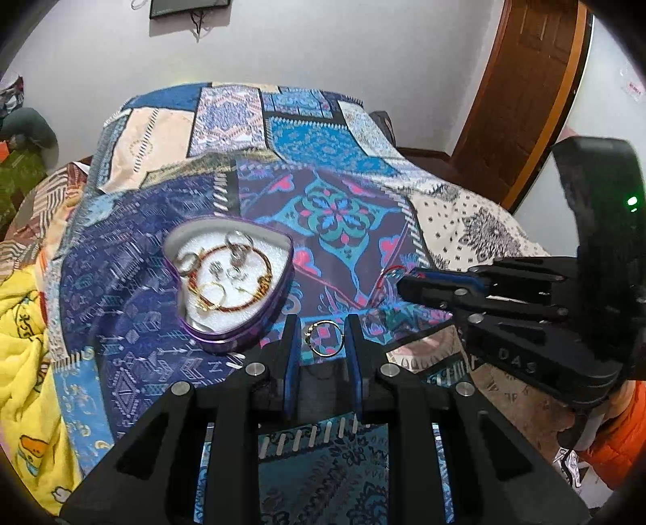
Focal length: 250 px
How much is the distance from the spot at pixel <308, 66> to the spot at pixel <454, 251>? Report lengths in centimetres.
Around 136.3 cm.
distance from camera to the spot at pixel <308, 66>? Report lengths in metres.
I'd estimate 1.075 m.
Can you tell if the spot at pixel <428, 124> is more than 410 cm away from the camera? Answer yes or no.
no
